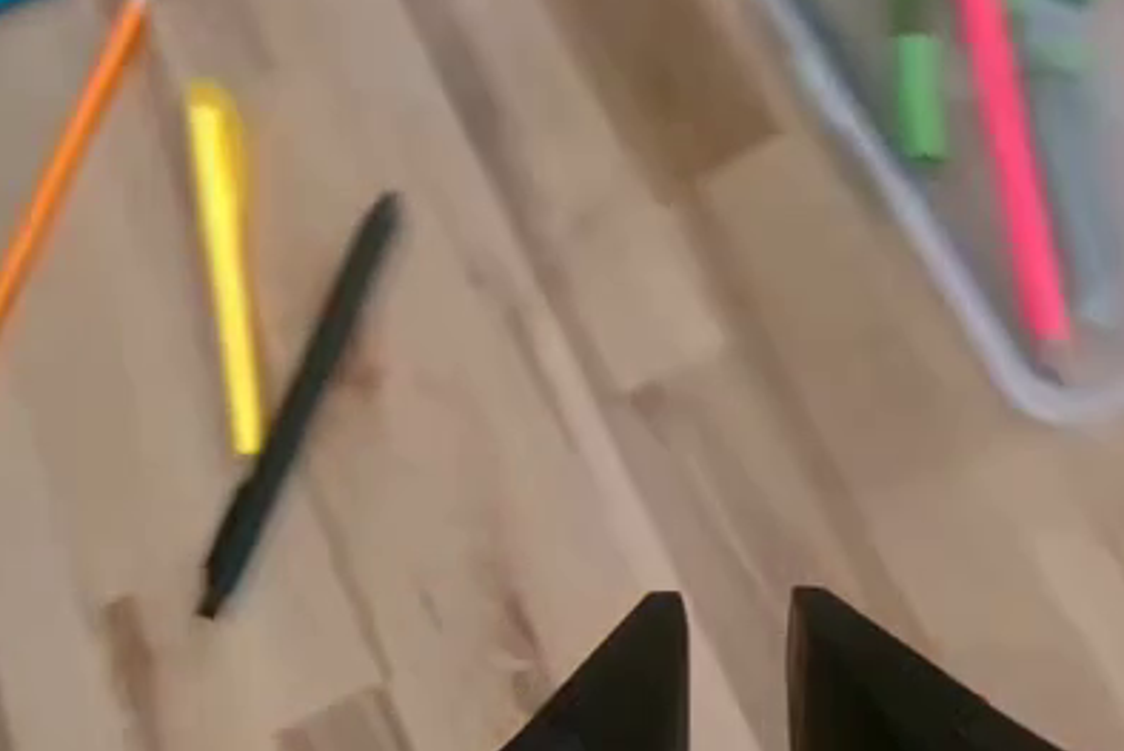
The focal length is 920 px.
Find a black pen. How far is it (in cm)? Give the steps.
Location: (241, 526)
Opposite edges: (201, 615), (395, 198)
Size in pixels = √((395 - 201)² + (615 - 198)²) = 460 px
Real size ≈ 14.4 cm
Depth = focal length · real size / size in pixels = 920 · 14.4 / 460 = 28.8 cm
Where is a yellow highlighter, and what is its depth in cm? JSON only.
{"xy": [215, 127], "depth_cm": 31.0}
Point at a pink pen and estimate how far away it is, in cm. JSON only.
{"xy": [982, 47], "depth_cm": 25.3}
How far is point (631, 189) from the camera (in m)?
0.282
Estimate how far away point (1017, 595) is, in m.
0.239
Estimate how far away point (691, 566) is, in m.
0.259
